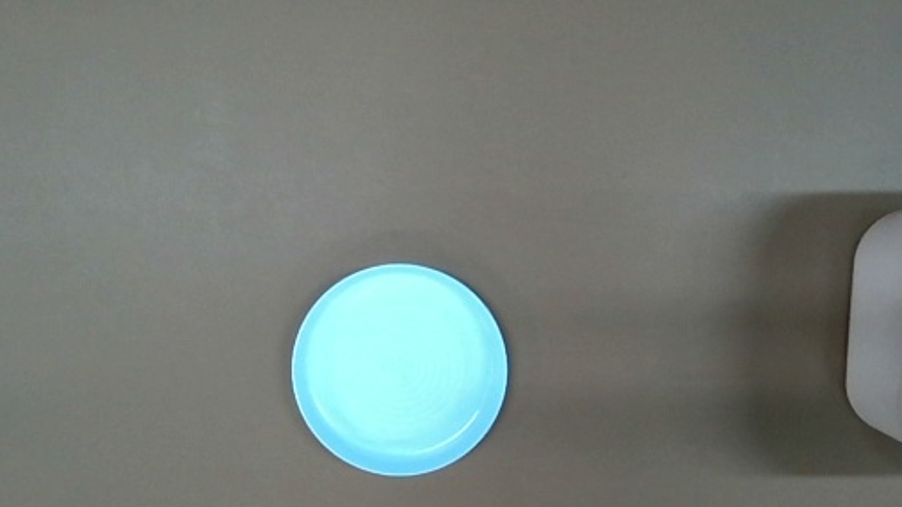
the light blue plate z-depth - 0.610 metres
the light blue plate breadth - 0.185 metres
